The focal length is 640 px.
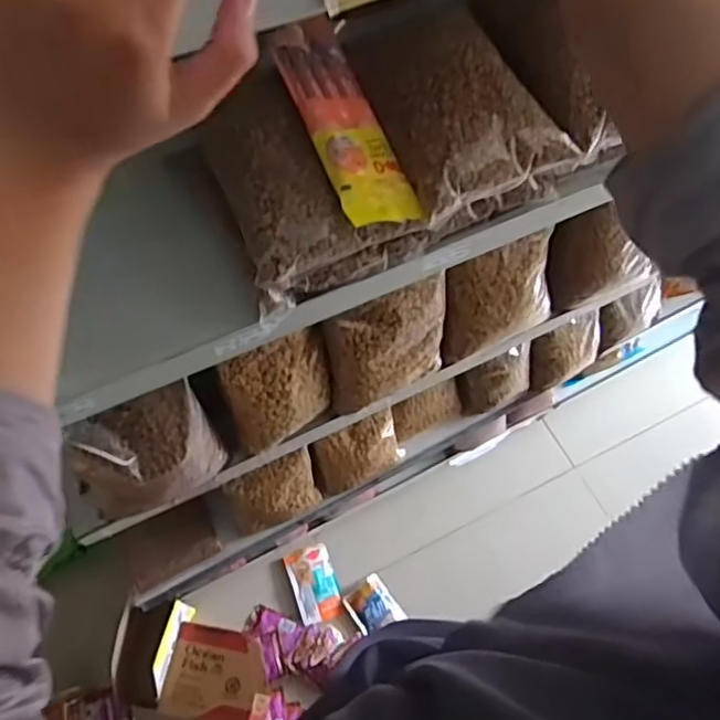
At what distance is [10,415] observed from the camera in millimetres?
241

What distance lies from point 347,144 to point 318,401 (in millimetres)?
356

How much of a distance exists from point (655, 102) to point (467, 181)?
1.008 feet

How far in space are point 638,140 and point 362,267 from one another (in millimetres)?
328

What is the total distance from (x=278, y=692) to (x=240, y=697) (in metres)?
0.119

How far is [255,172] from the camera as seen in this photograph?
513 millimetres

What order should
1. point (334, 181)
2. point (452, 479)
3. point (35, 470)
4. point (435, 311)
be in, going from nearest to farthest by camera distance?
point (35, 470) → point (334, 181) → point (435, 311) → point (452, 479)

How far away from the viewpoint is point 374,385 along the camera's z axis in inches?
30.91

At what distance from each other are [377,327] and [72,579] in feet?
3.022

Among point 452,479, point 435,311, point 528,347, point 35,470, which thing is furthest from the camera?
point 452,479

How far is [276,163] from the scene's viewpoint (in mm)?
517

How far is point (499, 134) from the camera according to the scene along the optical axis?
0.534 meters

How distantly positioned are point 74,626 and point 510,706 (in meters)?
1.251

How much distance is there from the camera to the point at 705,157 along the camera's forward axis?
0.230 metres

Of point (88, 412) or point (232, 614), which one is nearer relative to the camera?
point (88, 412)

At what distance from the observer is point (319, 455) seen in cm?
99.3

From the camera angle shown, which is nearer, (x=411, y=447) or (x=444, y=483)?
(x=411, y=447)

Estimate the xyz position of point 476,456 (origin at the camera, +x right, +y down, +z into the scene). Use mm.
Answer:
(267, 221, 1475)

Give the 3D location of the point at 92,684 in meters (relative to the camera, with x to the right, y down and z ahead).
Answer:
(-0.522, 0.632, 1.257)

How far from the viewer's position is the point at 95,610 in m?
1.277

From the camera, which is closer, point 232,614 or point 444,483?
point 232,614

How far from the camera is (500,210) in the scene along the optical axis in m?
0.592

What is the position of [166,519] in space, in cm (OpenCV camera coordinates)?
(-32.0, 26.3, 106.4)
